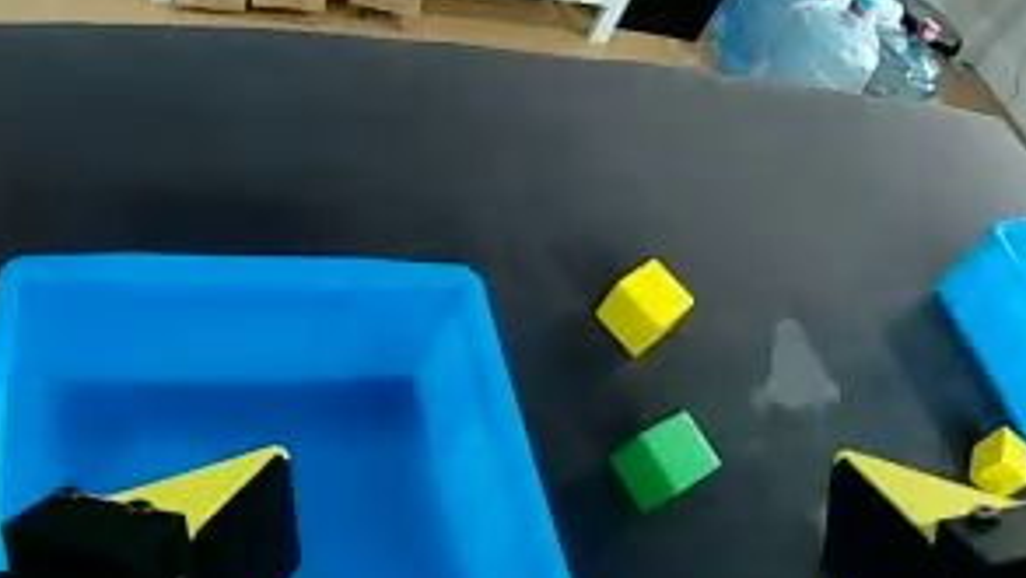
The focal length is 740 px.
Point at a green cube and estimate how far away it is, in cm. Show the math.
Pixel: (670, 457)
Opposite edges: (624, 486), (701, 437)
Size in the image = sqrt((701 - 624)^2 + (486 - 437)^2) = 91 px
True size: about 3.9 cm
Depth = focal length * true size / size in the image = 740 * 3.9 / 91 = 31.7 cm
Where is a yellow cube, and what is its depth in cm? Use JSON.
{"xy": [646, 303], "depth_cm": 34.8}
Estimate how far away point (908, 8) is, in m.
2.01
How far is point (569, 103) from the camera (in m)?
0.47
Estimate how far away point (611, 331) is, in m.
0.36
